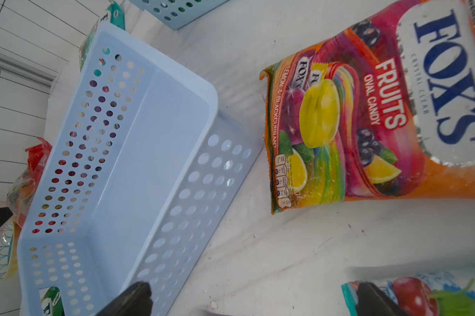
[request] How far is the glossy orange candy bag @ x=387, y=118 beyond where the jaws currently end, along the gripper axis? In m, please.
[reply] 0.073 m ahead.
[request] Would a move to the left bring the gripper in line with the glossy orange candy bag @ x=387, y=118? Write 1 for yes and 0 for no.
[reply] 0
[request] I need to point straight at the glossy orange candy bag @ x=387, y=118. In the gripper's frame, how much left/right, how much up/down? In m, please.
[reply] Go 0.084 m to the right and 0.056 m up.
